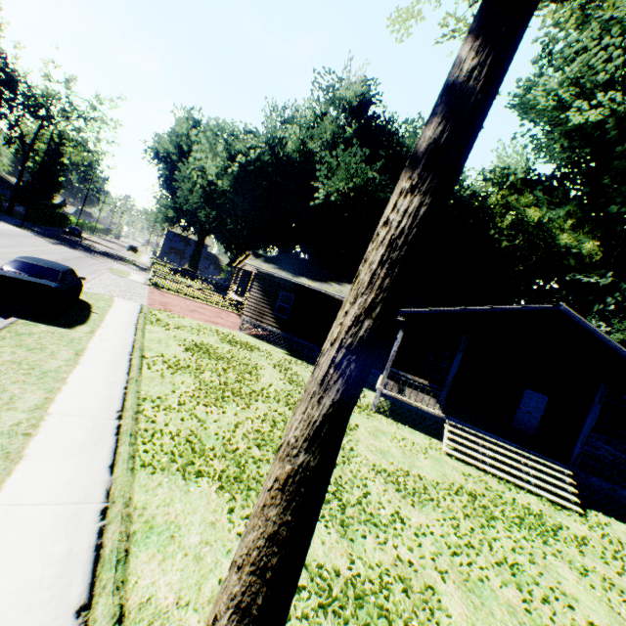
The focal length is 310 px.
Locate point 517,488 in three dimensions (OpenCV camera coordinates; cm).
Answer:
(705, 604, 1077)

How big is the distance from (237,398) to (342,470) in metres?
3.87

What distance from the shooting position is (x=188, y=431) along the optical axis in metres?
6.82

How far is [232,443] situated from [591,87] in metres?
29.6

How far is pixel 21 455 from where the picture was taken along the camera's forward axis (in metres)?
4.46

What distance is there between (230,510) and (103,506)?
177 cm

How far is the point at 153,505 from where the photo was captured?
4570 mm

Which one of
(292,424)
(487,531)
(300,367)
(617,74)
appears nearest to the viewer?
(292,424)

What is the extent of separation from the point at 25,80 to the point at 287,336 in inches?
1949

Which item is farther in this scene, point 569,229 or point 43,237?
point 43,237

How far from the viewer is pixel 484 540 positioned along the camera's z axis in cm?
684

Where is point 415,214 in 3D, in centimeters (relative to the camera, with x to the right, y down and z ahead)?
(82, -79, 252)

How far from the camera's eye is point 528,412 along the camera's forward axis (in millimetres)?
16516

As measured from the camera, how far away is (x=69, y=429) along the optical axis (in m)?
5.36

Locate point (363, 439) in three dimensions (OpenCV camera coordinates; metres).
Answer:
(1.62, 4.07, 10.06)

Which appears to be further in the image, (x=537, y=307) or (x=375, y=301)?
(x=537, y=307)

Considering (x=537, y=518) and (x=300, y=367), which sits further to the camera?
(x=300, y=367)

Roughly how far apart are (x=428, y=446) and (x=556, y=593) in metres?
5.73

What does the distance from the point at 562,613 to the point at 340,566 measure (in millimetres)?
4245

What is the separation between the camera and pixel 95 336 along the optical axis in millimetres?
10133

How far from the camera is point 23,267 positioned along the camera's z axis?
33.4 feet

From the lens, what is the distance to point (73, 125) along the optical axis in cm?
4559

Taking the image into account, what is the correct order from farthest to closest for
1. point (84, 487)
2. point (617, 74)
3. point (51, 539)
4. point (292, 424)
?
point (617, 74) → point (84, 487) → point (51, 539) → point (292, 424)
